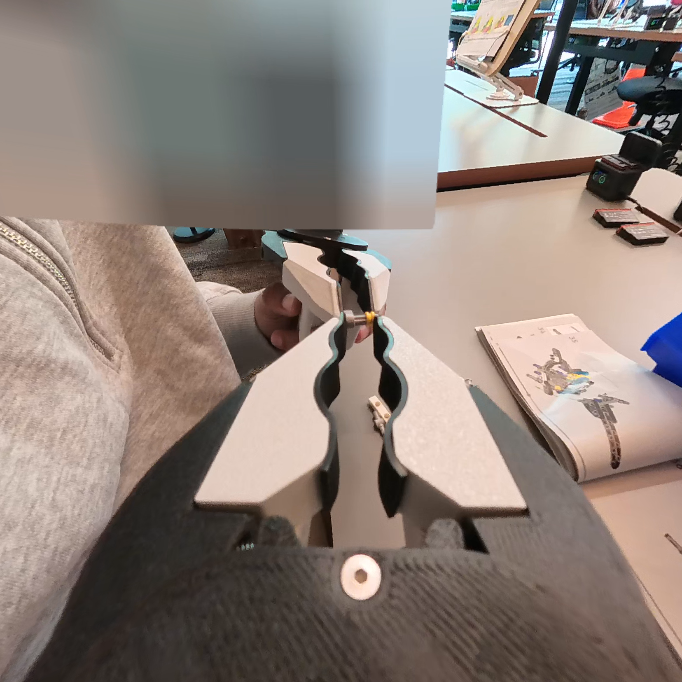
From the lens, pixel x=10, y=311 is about 0.162 metres away.
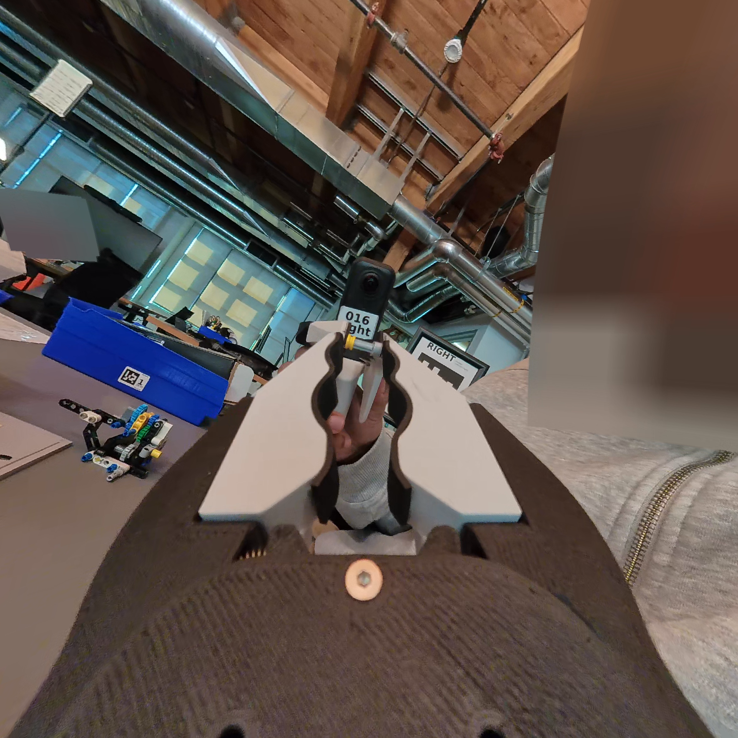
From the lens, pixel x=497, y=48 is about 2.089 metres away.
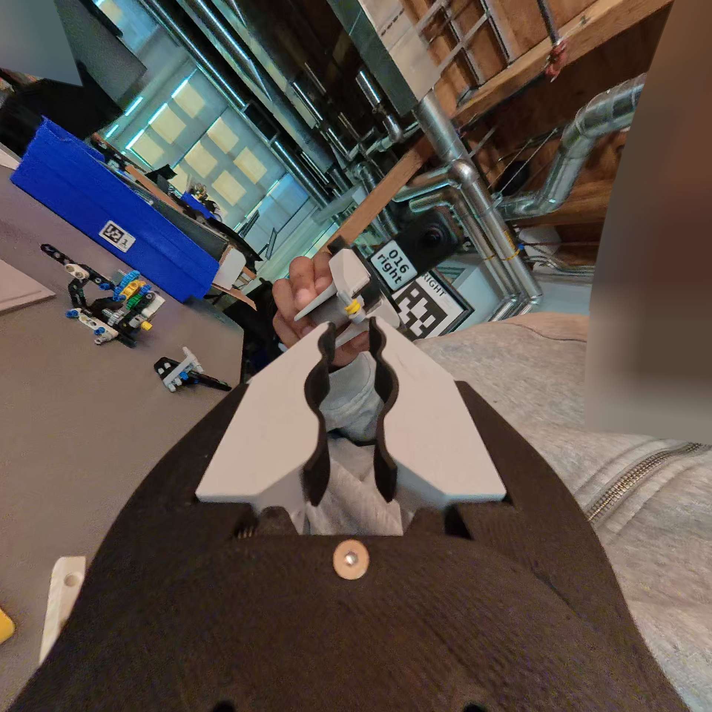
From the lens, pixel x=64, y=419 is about 0.184 metres away.
